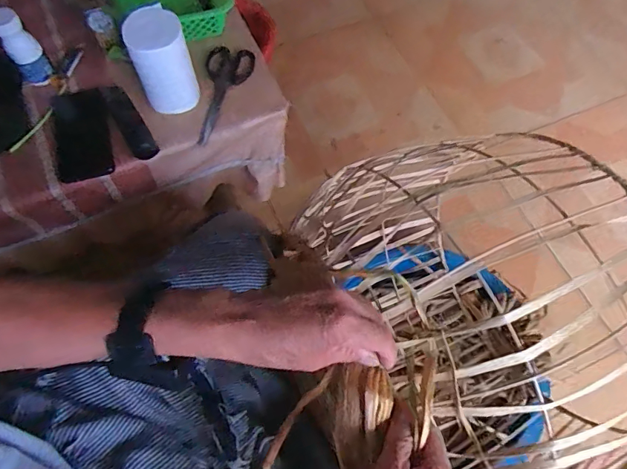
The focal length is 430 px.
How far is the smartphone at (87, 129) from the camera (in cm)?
66.2
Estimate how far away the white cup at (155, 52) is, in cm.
64.0
